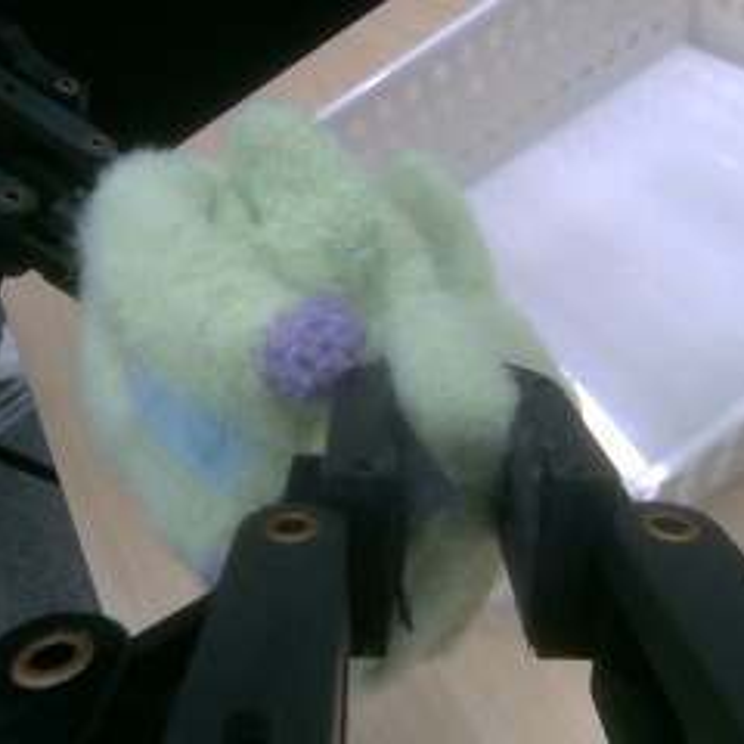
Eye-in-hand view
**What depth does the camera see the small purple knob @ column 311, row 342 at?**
9 centimeters.

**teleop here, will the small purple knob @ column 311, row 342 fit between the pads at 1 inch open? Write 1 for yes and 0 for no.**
1

